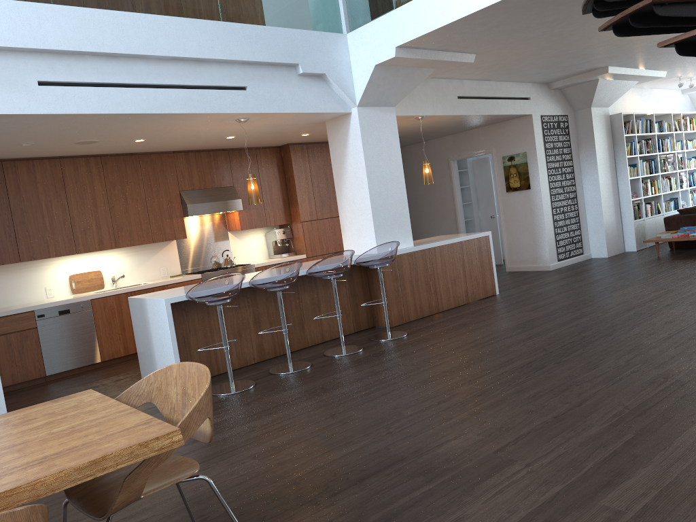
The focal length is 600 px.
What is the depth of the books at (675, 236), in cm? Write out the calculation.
Edge pixels: (659, 236), (689, 235)
True size: about 48.4 cm
Apparent size = sqrt((689 - 659)^2 + (236 - 235)^2) = 30 px
Distance from the camera = focal length * true size / apparent size = 600 * 48.4 / 30 = 968.0 cm
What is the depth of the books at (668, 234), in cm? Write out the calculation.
Edge pixels: (656, 234), (677, 233)
True size: about 35.7 cm
Apparent size = sqrt((677 - 656)^2 + (234 - 233)^2) = 21 px
Distance from the camera = focal length * true size / apparent size = 600 * 35.7 / 21 = 1020.0 cm
